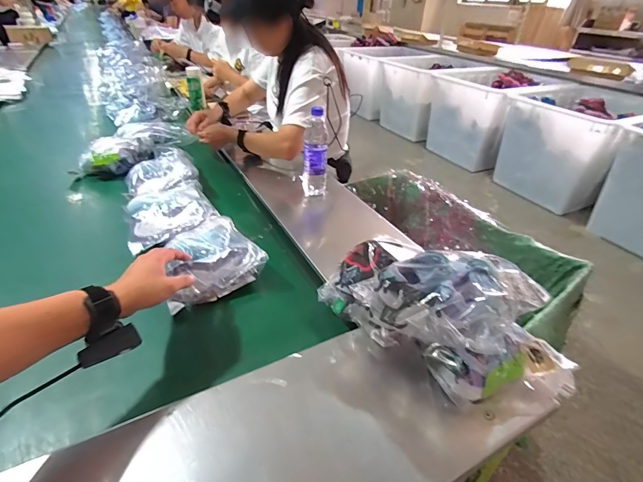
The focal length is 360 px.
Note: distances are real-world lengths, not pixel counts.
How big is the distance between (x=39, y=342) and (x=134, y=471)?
182 millimetres

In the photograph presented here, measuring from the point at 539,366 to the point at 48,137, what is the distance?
182.1cm

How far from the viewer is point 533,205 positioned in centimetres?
254.3

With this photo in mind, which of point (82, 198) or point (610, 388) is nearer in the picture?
point (82, 198)

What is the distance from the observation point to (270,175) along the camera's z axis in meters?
1.100

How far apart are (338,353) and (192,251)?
0.348 metres

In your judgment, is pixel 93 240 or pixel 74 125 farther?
pixel 74 125

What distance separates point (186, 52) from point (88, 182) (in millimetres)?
1617

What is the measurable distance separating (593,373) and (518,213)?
145.0cm

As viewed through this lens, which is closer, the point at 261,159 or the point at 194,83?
the point at 261,159

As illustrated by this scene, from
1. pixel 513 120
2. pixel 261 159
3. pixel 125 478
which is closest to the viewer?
pixel 125 478

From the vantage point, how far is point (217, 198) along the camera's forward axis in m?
1.049

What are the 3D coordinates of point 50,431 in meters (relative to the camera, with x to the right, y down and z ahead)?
(-0.367, 0.258, 0.480)

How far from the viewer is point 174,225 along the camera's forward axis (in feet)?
2.617

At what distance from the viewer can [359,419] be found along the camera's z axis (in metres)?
0.471

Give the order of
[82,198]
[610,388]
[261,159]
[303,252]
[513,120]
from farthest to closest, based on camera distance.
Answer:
[513,120] → [610,388] → [261,159] → [82,198] → [303,252]

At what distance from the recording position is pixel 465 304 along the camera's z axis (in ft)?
1.504

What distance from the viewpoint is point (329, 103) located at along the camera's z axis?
3.736ft

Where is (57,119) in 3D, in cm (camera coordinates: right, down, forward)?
(-117.7, -54.3, 158.2)

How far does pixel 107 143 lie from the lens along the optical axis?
3.508ft

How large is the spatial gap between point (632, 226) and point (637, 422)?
3.940 ft

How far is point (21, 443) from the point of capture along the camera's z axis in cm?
46.1

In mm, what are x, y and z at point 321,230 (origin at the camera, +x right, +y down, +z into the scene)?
(-1, -31, 1019)
